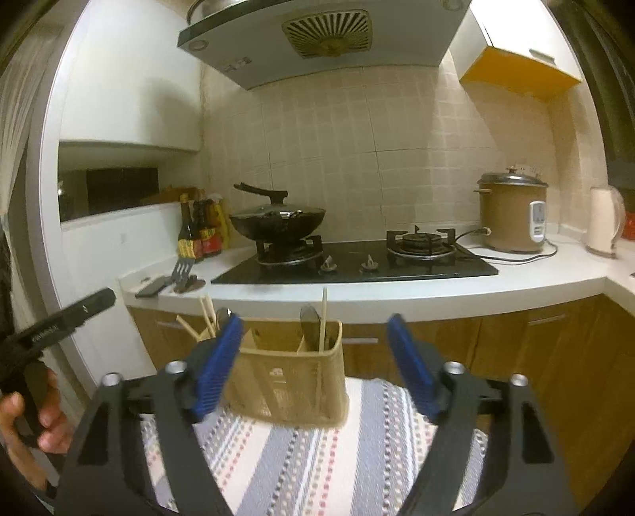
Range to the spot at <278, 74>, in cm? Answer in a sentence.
From the lens, the spot at <278, 74> is about 84.1 cm away.
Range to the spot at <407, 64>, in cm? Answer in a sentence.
From the lens, the spot at <407, 64> is about 75.0 cm away.
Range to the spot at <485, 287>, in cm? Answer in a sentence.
From the lens, the spot at <485, 287> is about 40.4 cm away.
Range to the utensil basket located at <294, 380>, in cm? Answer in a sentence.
From the lens, the utensil basket located at <294, 380> is about 26.3 cm away.
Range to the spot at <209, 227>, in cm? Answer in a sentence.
From the lens, the spot at <209, 227> is about 95.9 cm away.
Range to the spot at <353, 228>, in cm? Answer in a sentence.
From the lens, the spot at <353, 228> is about 100.8 cm away.
